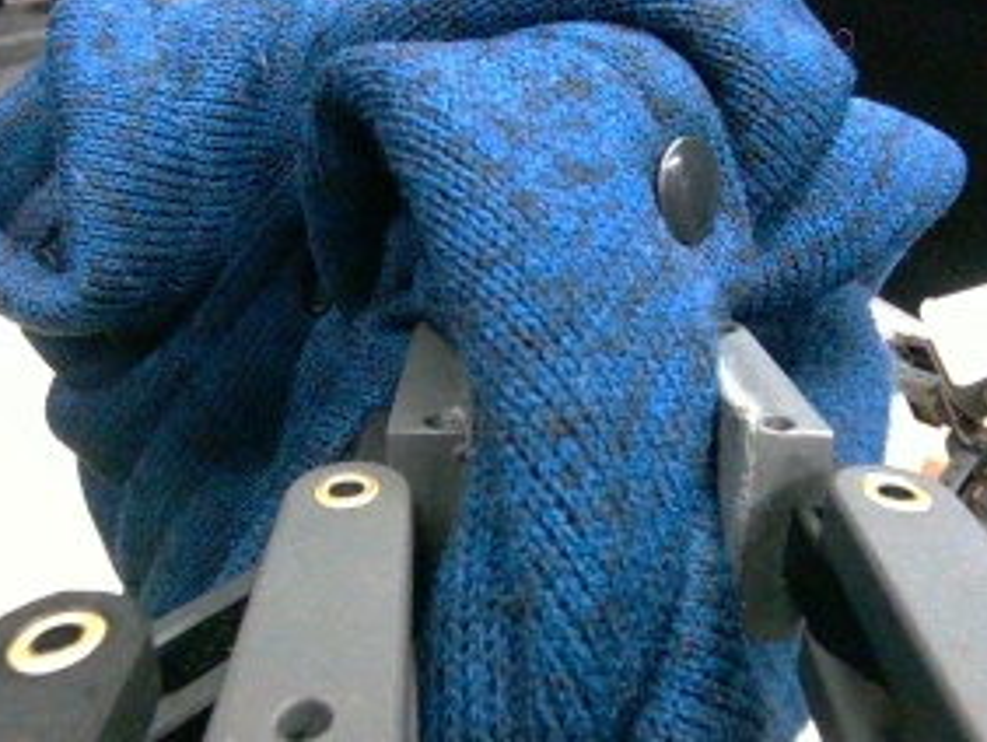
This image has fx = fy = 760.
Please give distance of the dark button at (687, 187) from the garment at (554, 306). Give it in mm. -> 23 mm.
